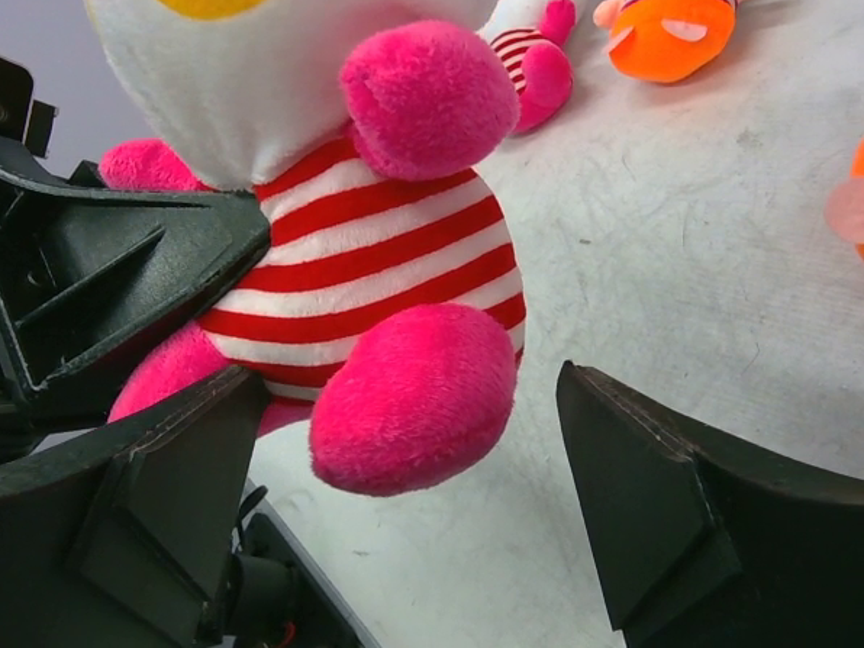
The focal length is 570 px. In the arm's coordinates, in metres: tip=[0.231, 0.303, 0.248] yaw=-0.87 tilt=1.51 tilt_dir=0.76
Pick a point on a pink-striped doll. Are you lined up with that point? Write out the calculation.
Pink-striped doll: at (326, 83)
Where the gripper would land if lowered straight down: (397, 370)
Error right in the picture ≈ 0.038 m (measured in the arm's xy plane; from this camera angle, the point appears left of the landing spot)
Error up in the picture ≈ 0.025 m
Picture right, in the arm's axes = (cos(yaw), sin(yaw)) = (cos(-0.87), sin(-0.87)) = (0.645, -0.764)
Picture up, in the arm's axes = (-sin(yaw), cos(yaw)) = (0.764, 0.645)
Move = error right * picture right + error up * picture up = 0.038 * (0.645, -0.764) + 0.025 * (0.764, 0.645) = (0.044, -0.013) m
Target = tip + move = (0.231, 0.303) + (0.044, -0.013) = (0.275, 0.290) m
Distance to move = sqrt(0.044^2 + (-0.013)^2) = 0.046 m
Lined up (within 0.02 m)? 0.046 >= 0.02, so no
